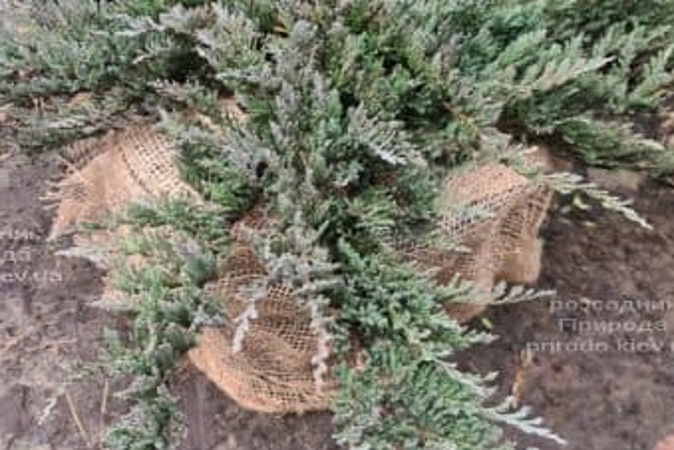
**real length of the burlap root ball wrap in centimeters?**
Looks like 49 centimeters.

